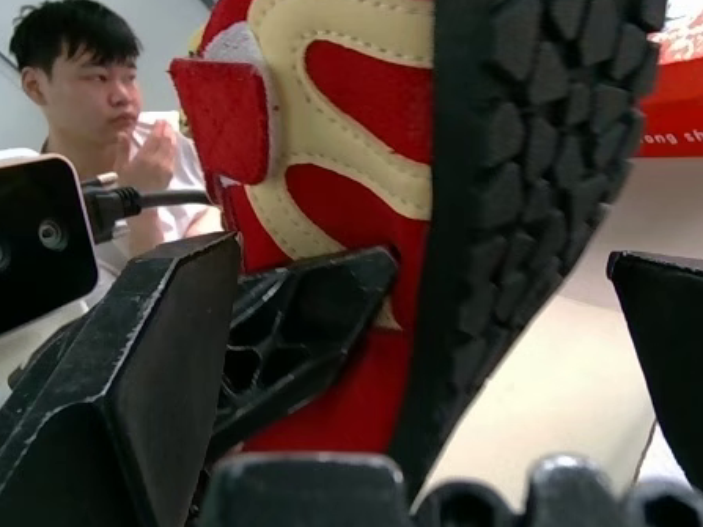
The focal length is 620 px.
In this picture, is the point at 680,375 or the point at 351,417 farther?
the point at 351,417

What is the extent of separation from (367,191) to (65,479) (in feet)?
0.244

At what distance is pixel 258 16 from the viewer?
116mm

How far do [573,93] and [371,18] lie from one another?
40 mm

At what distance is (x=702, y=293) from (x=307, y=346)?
7.8 centimetres

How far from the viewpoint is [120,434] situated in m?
0.063

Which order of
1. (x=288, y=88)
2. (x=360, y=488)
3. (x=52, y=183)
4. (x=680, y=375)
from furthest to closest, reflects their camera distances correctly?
1. (x=52, y=183)
2. (x=288, y=88)
3. (x=680, y=375)
4. (x=360, y=488)

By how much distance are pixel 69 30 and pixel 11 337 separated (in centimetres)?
90.9

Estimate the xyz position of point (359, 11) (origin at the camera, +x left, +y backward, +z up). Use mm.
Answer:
(-1, -101, 42)

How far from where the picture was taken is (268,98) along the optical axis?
0.120 m

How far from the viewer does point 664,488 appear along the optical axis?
0.171 feet

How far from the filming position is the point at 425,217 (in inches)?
4.52

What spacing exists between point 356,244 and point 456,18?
0.050 meters

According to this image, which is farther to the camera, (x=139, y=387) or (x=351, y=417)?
(x=351, y=417)

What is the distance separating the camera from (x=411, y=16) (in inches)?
3.82

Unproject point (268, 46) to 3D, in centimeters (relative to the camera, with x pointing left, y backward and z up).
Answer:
(1.6, -11.7, 4.2)

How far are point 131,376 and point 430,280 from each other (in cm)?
6.8

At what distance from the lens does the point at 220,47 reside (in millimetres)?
125

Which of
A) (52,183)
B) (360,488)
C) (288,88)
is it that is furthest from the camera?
(52,183)

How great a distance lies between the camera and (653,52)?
0.416ft

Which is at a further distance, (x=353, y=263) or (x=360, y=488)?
(x=353, y=263)

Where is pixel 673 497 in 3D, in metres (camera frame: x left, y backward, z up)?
(-0.027, -0.051, -0.019)

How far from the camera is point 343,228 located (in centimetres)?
12.7
